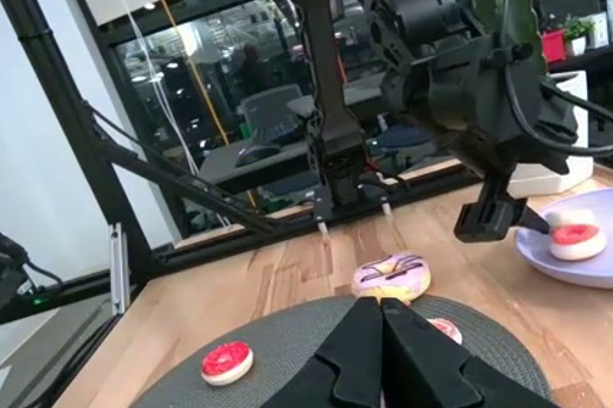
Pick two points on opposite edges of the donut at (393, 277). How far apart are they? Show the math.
Real size ≈ 7.7 cm
Edge pixels: (355, 272), (428, 280)
Apparent size = sqrt((428 - 355)^2 + (280 - 272)^2) = 73 px
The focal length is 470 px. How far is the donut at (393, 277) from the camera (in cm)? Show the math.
Depth = focal length * real size / apparent size = 470 * 7.7 / 73 = 49.6 cm
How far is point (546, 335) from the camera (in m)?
0.369
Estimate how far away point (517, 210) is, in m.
0.433
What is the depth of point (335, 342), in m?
0.080
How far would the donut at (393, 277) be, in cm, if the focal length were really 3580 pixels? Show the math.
Depth = focal length * real size / apparent size = 3580 * 7.7 / 73 = 377.6 cm
